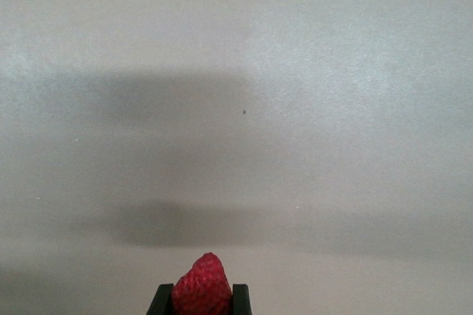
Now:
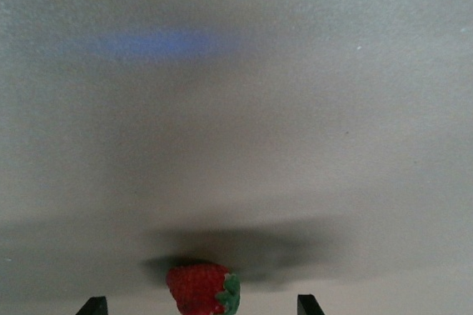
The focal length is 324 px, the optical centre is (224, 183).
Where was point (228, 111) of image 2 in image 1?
[419, 311]
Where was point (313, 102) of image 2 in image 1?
[460, 314]
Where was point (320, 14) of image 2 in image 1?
[472, 283]
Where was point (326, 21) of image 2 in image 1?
out of view
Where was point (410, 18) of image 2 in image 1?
out of view
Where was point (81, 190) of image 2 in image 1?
out of view
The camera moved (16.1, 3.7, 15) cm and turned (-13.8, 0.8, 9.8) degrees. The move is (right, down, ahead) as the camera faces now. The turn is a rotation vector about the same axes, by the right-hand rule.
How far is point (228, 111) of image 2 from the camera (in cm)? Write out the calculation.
Match in image 1: (419, 311)
Lens distortion: small
Without the rotation = (419, 311) rotated by (13.8, -0.8, -9.8) degrees = (415, 195)
Shift in x = 415 - 228 = 187 px
Pixels from centre = 415 - 224 = 191 px
Depth = (focal length × move right - pixels from centre × move ahead) / shift = (324 × 16.1 - 191 × 15) / 187 = (5216.4 - 2865) / 187 = 2351.4 / 187 = 12.6 cm
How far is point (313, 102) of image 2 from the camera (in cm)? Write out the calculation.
Match in image 1: (460, 314)
Lens distortion: small
Without the rotation = (460, 314) rotated by (13.8, -0.8, -9.8) degrees = (453, 191)
Shift in x = 453 - 313 = 140 px
Pixels from centre = 453 - 224 = 229 px
Depth = (focal length × move right - pixels from centre × move ahead) / shift = (324 × 16.1 - 229 × 15) / 140 = (5216.4 - 3435) / 140 = 1781.4 / 140 = 12.7 cm
